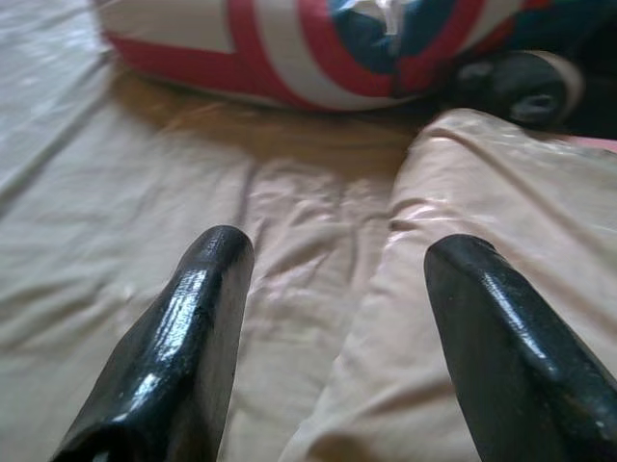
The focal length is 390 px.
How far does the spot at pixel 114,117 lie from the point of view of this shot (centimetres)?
59.7 centimetres
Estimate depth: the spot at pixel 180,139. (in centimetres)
59.3 centimetres
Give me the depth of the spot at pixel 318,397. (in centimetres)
37.2 centimetres
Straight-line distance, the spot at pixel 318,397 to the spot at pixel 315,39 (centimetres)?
48.1 centimetres
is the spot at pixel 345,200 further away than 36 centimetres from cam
yes
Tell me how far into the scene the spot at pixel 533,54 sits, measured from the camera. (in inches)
24.0 inches
